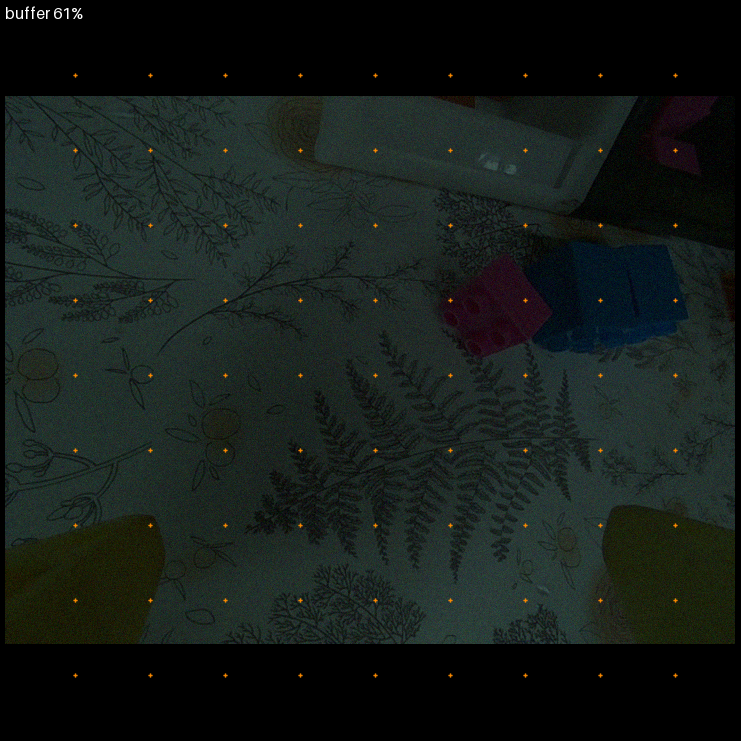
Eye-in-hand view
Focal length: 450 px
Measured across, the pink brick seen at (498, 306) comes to 3.7 cm.
